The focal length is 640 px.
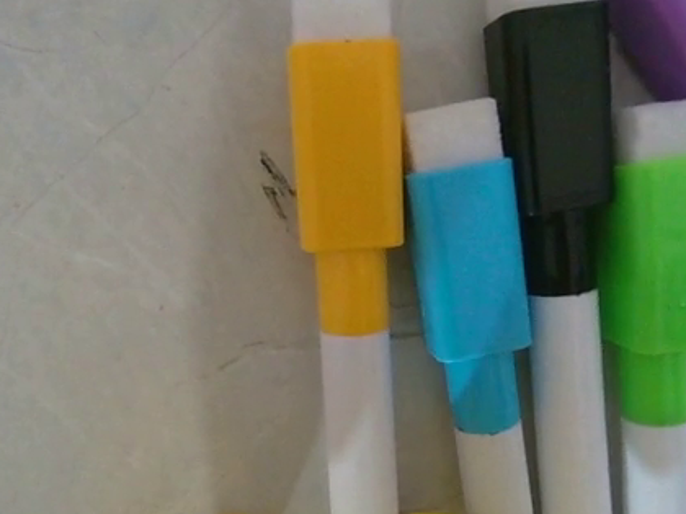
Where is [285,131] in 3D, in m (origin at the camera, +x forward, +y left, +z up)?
(0.085, 0.008, 0.016)

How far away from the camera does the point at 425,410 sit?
9.1 centimetres

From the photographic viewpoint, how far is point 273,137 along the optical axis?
3.33 inches

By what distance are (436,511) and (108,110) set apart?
0.072m

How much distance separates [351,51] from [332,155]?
0.012 metres

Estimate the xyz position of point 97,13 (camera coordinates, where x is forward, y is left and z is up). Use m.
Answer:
(0.081, 0.031, 0.030)

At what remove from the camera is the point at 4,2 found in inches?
3.12

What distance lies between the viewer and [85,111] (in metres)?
0.082

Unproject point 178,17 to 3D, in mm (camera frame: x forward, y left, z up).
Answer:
(82, 21, 30)

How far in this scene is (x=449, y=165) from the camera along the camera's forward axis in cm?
7.8

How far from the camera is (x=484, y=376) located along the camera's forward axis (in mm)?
82

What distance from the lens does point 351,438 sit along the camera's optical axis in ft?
0.267

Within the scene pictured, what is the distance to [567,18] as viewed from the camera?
0.251 feet

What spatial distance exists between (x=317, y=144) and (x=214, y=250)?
0.021 metres

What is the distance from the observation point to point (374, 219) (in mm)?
76

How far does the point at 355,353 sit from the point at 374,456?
0.046 feet

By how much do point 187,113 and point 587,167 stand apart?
0.050 m

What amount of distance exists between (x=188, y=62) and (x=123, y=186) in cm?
1.8
